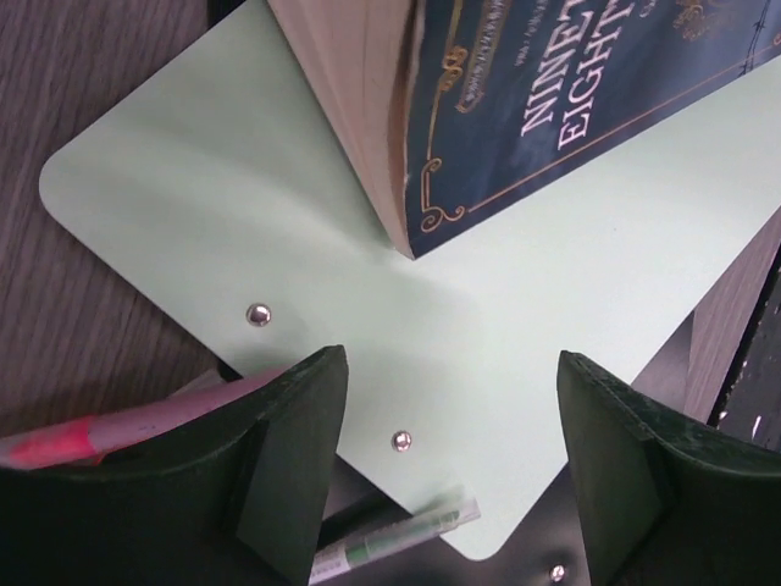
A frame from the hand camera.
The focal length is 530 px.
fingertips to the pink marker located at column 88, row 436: 115 mm
